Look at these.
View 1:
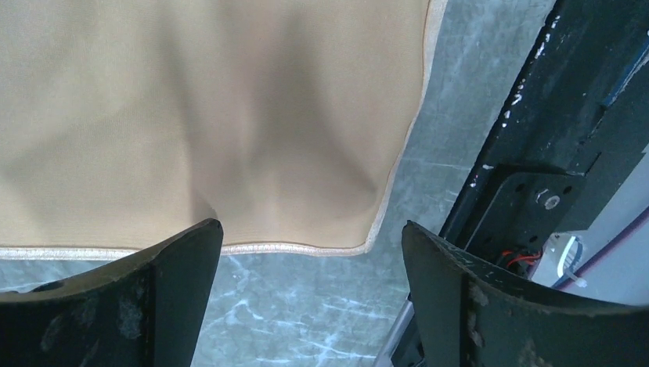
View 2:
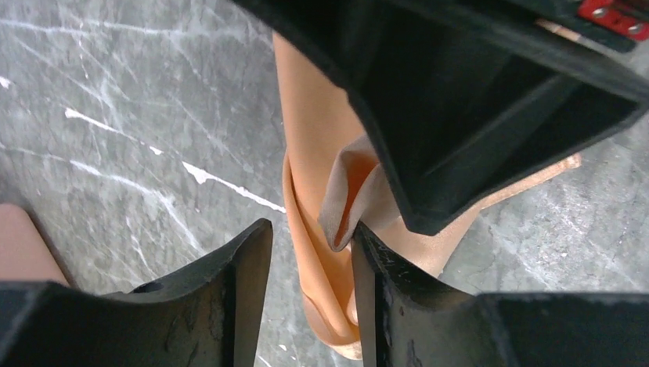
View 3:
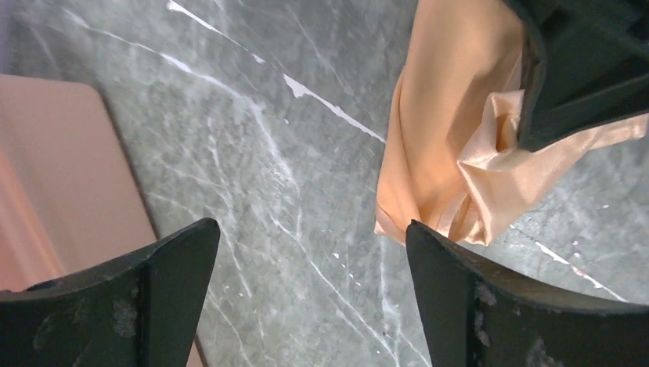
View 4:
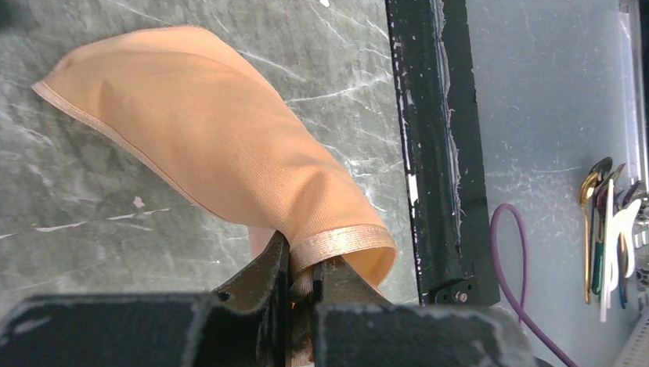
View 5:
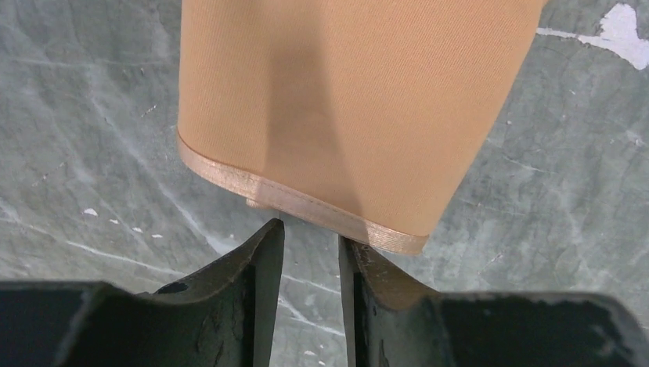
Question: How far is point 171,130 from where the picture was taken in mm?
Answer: Point 171,130 sits about 133 mm away.

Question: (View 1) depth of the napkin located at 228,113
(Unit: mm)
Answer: It's about 136 mm away.

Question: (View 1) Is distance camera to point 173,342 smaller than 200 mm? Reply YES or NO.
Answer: YES

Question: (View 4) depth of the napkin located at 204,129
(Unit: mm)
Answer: 150 mm, roughly.

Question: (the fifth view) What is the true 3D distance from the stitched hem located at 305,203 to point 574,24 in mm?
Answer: They're about 110 mm apart.

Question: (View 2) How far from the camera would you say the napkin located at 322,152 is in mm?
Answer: It's about 179 mm away.

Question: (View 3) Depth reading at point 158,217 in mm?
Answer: 331 mm, roughly.

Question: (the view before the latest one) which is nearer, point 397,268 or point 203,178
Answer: It looks like point 203,178 is nearer.

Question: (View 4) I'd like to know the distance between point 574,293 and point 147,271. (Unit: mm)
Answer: The distance is about 591 mm.

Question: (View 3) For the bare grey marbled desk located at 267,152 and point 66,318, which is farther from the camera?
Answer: That would be the bare grey marbled desk located at 267,152.

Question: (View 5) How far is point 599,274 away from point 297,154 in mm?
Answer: Straight line: 180 mm.

